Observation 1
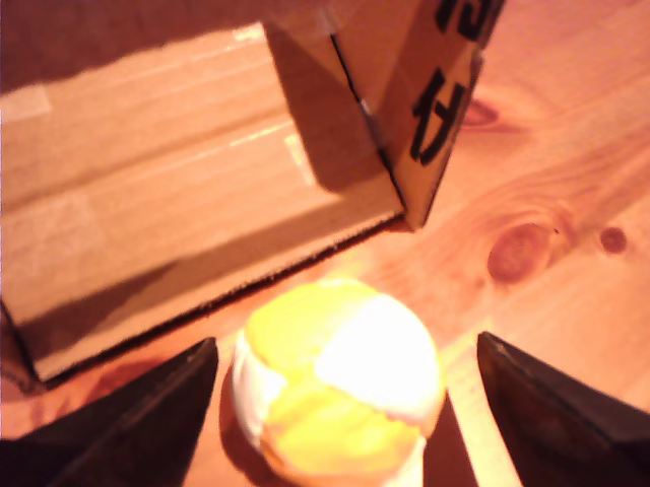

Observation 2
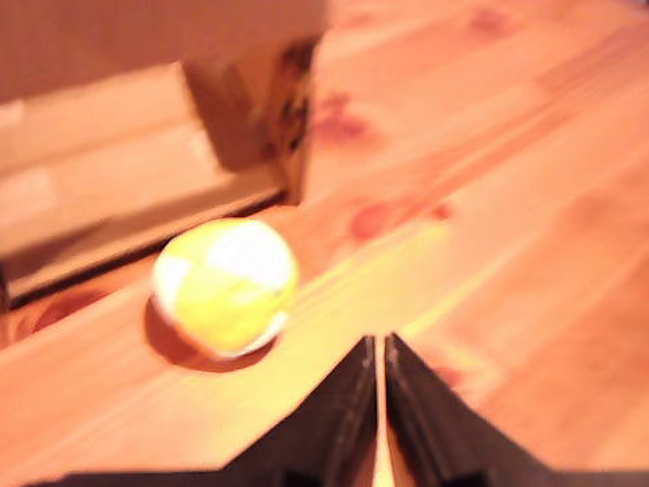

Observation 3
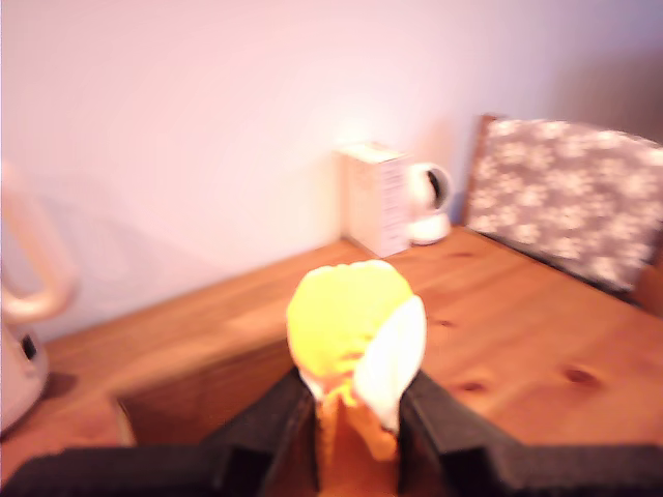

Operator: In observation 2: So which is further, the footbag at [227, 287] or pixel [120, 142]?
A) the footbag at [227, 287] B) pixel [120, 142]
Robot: B) pixel [120, 142]
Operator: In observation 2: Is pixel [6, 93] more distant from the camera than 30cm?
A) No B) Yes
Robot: A) No
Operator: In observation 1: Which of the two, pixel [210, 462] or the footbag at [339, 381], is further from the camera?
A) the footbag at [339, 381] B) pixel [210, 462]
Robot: B) pixel [210, 462]
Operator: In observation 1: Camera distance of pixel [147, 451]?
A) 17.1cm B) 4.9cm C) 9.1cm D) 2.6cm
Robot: C) 9.1cm
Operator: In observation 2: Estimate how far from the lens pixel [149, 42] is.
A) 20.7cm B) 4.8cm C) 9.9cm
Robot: A) 20.7cm
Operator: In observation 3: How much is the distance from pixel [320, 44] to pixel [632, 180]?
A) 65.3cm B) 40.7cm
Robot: B) 40.7cm
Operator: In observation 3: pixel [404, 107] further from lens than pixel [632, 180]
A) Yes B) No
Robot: A) Yes
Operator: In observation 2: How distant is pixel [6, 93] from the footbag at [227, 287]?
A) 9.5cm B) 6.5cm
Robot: A) 9.5cm
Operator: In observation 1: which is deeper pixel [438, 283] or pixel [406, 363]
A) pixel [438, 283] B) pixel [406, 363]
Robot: A) pixel [438, 283]
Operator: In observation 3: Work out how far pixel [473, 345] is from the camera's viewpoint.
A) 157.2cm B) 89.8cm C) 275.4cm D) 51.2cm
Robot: D) 51.2cm
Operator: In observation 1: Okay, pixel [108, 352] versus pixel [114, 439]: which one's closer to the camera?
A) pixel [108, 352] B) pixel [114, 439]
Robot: B) pixel [114, 439]
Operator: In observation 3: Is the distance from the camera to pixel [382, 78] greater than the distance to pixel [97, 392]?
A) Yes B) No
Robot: A) Yes
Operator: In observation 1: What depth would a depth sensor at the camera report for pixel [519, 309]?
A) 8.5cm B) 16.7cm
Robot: B) 16.7cm
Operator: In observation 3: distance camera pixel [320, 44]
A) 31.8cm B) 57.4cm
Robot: B) 57.4cm
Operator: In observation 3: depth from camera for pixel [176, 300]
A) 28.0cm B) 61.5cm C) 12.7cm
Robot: B) 61.5cm
